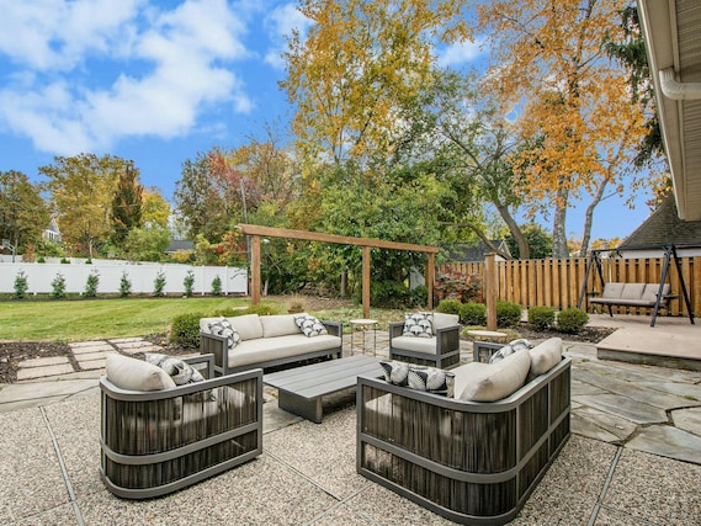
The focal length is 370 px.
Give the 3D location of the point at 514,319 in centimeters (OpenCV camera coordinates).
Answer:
(346, 120, 803)

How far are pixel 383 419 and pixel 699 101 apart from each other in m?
3.37

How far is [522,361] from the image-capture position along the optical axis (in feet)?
7.59

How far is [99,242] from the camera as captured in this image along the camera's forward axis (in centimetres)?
2685

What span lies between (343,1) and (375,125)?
12.4 ft

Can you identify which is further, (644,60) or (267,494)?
(644,60)

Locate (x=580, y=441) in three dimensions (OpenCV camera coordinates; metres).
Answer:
(1.74, 1.36, 2.90)

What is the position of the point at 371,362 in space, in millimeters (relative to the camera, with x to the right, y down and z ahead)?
(225, 1095, 4102)

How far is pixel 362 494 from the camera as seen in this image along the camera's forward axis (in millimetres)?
2161

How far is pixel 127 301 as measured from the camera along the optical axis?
43.5 feet

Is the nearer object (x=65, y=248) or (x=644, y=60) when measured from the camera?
(x=644, y=60)

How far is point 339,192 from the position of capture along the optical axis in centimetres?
1129

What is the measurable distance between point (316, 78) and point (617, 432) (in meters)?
12.2

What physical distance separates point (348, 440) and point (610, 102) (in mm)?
11148

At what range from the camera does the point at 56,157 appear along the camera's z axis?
23.8 m

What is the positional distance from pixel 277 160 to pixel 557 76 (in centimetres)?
1013

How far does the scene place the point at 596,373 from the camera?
468cm

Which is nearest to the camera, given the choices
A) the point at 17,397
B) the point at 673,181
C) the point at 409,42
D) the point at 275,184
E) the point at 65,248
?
the point at 17,397

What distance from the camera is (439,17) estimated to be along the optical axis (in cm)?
1211

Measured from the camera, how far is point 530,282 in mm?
11041

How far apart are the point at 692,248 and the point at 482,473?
40.9 ft

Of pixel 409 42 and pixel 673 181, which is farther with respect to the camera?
pixel 409 42

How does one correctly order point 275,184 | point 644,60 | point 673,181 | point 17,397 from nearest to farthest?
point 17,397
point 673,181
point 644,60
point 275,184
